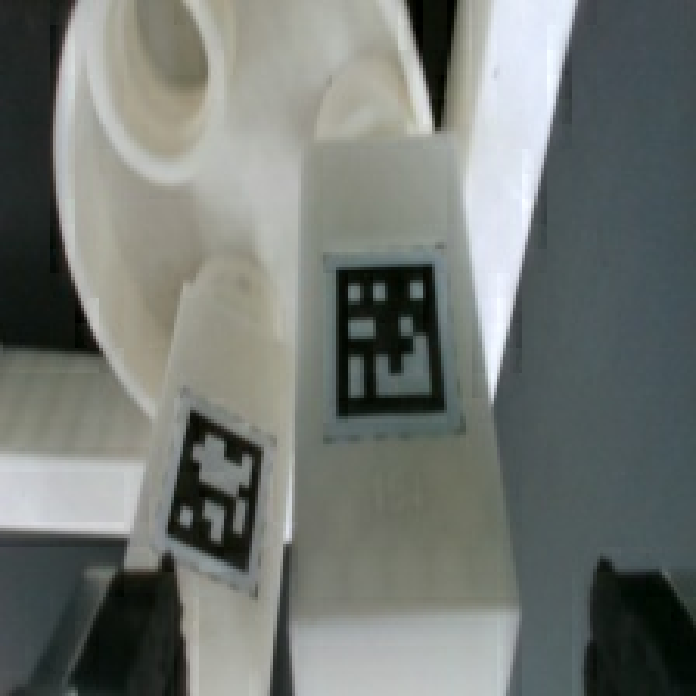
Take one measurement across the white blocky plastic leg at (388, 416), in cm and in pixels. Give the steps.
Actual size: about 3.5 cm
Edge pixels: (296, 416), (492, 416)
Size in the image = 492 - 296 = 196 px
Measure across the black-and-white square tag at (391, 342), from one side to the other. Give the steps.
Actual size: about 2.4 cm
Edge pixels: (329, 346), (453, 340)
Size in the image = sqrt((453 - 329)^2 + (346 - 340)^2) = 124 px
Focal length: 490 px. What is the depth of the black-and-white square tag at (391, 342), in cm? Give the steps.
Depth = focal length * actual size / size in the image = 490 * 2.4 / 124 = 9.5 cm
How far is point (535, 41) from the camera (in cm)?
11.7
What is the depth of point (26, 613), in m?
0.23
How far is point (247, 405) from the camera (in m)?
0.14
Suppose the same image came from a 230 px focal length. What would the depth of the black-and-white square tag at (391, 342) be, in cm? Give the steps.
Depth = focal length * actual size / size in the image = 230 * 2.4 / 124 = 4.5 cm
